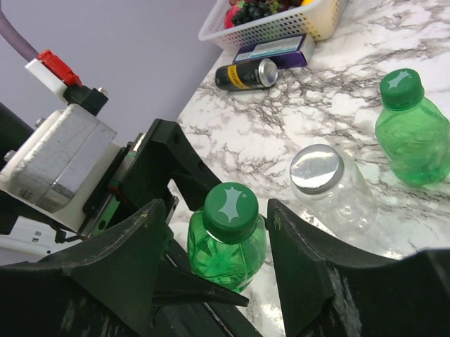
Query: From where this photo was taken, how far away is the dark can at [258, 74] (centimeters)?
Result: Around 54.8cm.
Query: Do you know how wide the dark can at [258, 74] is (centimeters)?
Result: I'd say 5.3cm.
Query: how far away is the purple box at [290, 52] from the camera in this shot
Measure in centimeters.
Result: Depth: 53.4cm.
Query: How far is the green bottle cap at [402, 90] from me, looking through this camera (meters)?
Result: Somewhere near 0.222m.
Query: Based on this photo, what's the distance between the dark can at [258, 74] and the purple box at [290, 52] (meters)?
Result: approx 0.073m
